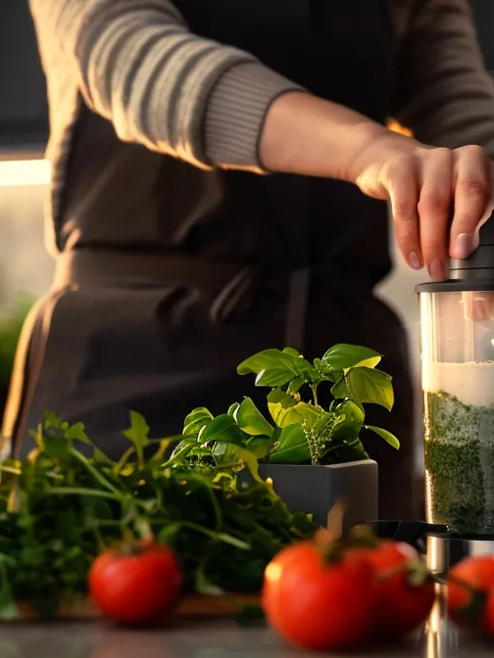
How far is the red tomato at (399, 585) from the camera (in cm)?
77.3
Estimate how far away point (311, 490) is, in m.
0.980
